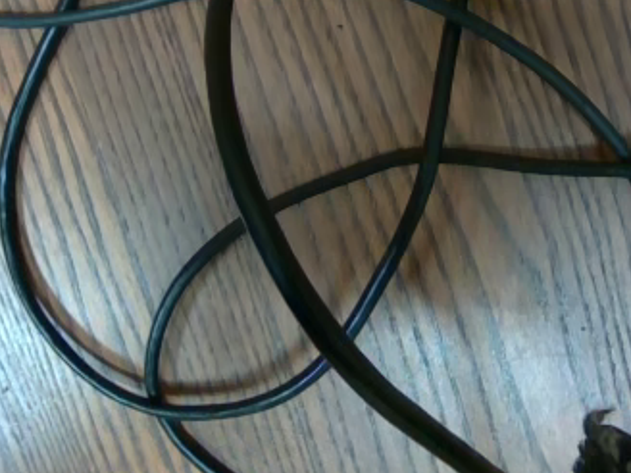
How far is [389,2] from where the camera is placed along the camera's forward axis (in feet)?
0.60

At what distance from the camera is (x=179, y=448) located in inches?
8.10

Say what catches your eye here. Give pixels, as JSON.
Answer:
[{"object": "cables", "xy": [272, 252]}]

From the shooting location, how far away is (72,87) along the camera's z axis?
0.20 metres

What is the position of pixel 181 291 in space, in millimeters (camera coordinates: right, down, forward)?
(-43, 17, 196)

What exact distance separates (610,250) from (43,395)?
0.622ft

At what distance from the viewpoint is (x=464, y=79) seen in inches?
7.22

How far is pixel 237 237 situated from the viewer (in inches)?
7.75

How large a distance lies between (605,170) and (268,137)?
9.7 cm

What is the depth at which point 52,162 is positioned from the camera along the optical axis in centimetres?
19.9

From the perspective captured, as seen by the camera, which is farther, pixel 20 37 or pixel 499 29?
pixel 20 37

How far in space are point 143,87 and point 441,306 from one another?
115 mm

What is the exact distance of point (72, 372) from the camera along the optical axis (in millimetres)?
210

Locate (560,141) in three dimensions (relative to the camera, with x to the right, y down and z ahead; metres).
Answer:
(0.070, -0.027, 0.184)

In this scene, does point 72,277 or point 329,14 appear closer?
point 329,14

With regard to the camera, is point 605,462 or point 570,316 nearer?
point 605,462

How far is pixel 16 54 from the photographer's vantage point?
0.20m

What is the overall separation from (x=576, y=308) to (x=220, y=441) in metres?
0.12
